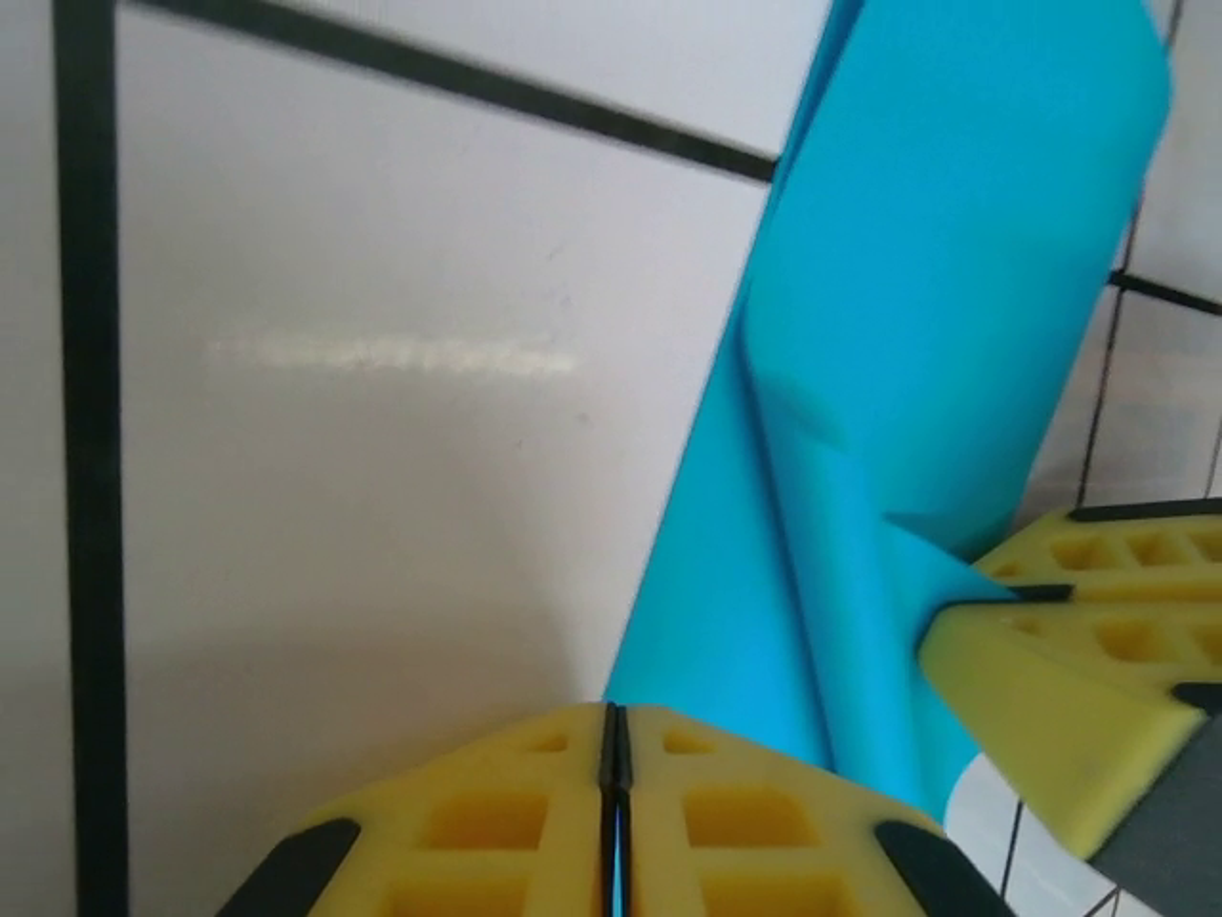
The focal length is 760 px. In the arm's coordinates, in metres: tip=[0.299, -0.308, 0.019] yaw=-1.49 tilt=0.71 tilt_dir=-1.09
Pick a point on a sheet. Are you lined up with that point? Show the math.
Sheet: at (917, 325)
Going straight down, the gripper lands at: (585, 714)
Offset right in the image ≈ 0.067 m
Offset up in the image ≈ 0.050 m
Image right, in the arm's axes = (cos(yaw), sin(yaw)) = (cos(-1.49), sin(-1.49)) = (0.081, -0.997)
Image up, in the arm's axes = (-sin(yaw), cos(yaw)) = (0.997, 0.081)
Move = offset right * image right + offset up * image up = 0.067 * (0.081, -0.997) + 0.050 * (0.997, 0.081) = (0.055, -0.063) m
Goal = tip + move = (0.299, -0.308) + (0.055, -0.063) = (0.354, -0.371) m
Length of the move = sqrt(0.055^2 + (-0.063)^2) = 0.084 m
Lined up (within 0.02 m)? 0.084 >= 0.02, so no
